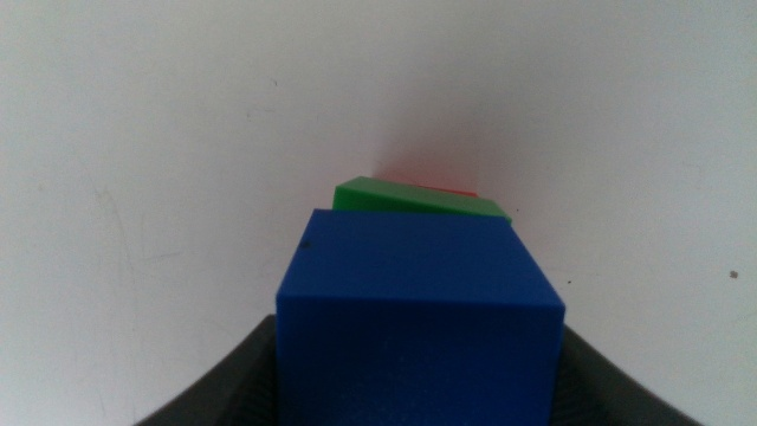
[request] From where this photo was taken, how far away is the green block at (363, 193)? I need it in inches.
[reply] Roughly 6.6 inches.
